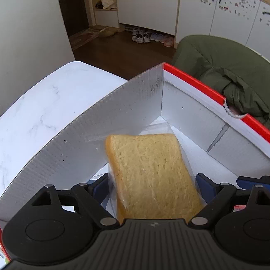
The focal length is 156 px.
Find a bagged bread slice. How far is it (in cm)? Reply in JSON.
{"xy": [153, 176], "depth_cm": 13.7}
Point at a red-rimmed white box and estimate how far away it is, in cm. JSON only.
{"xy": [197, 116], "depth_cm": 19.5}
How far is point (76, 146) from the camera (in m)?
0.15
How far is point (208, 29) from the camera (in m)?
1.26
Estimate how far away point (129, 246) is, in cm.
4.6
